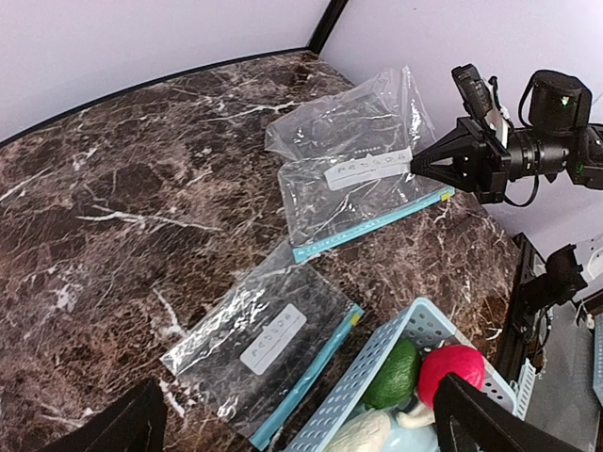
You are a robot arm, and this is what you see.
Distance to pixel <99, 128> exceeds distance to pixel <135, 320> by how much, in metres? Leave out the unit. 0.096
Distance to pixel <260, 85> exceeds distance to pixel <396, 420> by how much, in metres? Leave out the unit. 0.247
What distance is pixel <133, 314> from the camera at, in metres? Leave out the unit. 0.281
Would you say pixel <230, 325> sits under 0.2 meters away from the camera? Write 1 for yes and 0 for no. 0
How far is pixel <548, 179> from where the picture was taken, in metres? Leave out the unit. 0.320
